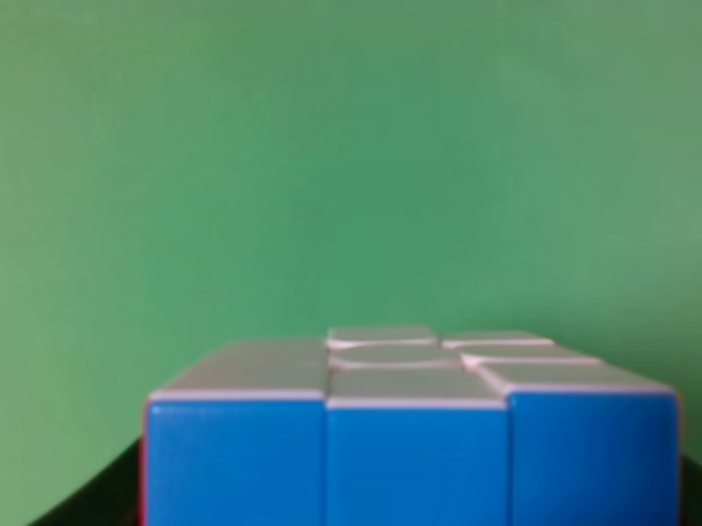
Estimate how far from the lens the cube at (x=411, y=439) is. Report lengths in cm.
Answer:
Maybe 7 cm.
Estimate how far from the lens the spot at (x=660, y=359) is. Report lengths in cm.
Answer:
Maybe 28 cm.
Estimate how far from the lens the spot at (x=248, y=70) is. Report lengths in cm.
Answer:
Maybe 29 cm.
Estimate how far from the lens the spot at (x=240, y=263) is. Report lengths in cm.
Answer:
Maybe 28 cm.
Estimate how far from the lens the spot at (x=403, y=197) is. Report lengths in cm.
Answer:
Maybe 28 cm.
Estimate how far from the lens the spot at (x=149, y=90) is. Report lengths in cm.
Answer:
Maybe 29 cm.
